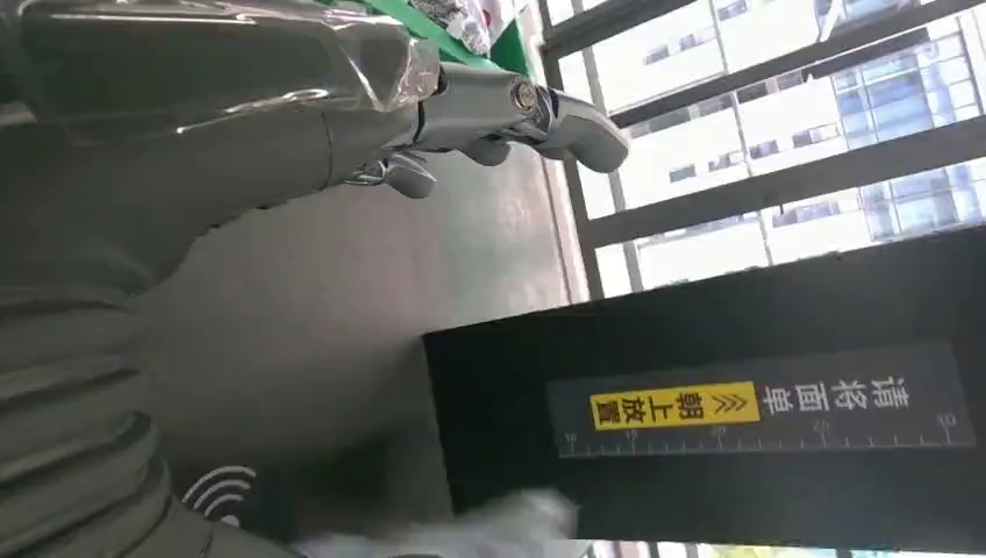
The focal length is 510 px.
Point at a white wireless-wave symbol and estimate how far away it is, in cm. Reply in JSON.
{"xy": [221, 494], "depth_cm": 22.3}
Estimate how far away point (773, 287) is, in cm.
27.0
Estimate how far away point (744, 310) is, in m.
0.277
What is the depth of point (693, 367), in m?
0.289
